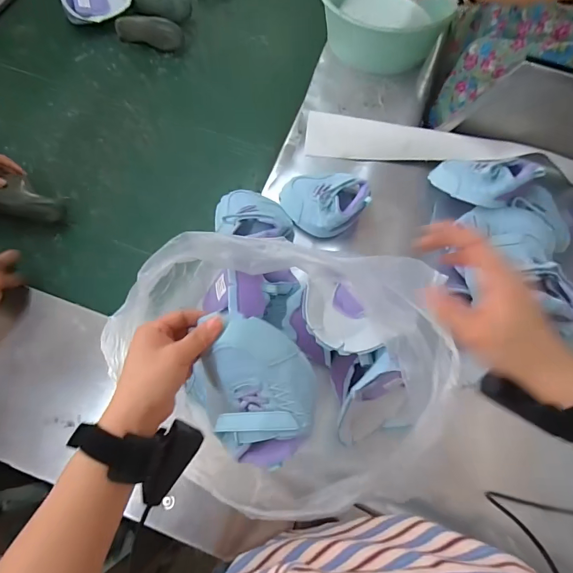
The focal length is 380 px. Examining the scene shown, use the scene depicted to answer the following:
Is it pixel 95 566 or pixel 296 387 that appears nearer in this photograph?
pixel 95 566

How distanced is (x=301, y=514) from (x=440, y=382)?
211mm

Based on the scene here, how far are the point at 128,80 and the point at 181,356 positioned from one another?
30.36 inches

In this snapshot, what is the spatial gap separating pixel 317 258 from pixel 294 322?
0.13 meters

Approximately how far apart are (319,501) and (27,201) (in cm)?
67.4

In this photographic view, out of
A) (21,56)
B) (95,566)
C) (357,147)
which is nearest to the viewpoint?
(95,566)

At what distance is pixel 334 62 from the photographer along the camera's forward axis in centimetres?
85.3

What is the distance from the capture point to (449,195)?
66.2 cm

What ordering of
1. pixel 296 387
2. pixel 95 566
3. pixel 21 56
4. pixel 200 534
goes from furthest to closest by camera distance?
pixel 21 56 > pixel 200 534 > pixel 296 387 > pixel 95 566

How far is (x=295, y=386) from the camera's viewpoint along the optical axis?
1.248ft

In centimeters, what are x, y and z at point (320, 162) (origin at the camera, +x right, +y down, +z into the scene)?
(6.8, -24.8, 75.4)

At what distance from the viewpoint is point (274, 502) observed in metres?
0.43

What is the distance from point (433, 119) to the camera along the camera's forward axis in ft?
2.79

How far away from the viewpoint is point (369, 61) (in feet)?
3.00

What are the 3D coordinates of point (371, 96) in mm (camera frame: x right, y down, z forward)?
(184, -412, 816)

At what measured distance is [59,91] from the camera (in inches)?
32.25

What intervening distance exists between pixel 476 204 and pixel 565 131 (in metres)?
0.22

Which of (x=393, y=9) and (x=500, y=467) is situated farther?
(x=393, y=9)

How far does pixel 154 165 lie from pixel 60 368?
434mm

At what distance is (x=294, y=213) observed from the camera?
26.71 inches

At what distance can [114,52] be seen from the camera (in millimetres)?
865

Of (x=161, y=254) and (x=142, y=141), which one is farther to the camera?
(x=142, y=141)

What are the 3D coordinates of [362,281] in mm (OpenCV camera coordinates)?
(89, -6, 445)
